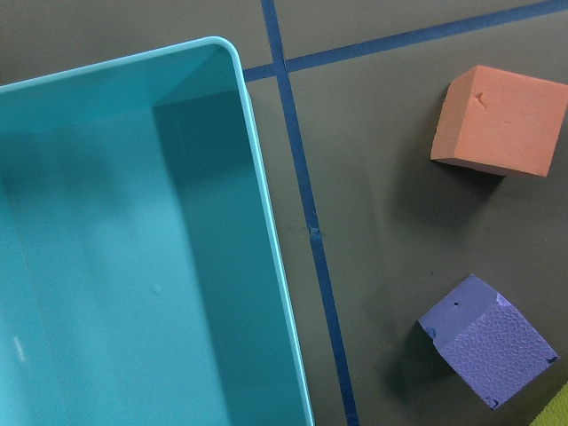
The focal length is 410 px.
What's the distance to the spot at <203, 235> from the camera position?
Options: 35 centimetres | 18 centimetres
35 centimetres
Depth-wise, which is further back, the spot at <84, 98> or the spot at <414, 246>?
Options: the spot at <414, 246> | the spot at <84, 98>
the spot at <414, 246>
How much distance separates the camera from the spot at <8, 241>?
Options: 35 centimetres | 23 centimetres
35 centimetres
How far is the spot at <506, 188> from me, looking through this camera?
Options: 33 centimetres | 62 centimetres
33 centimetres
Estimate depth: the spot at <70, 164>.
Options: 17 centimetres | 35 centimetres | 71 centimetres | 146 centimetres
35 centimetres
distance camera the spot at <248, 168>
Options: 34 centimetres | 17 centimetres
34 centimetres
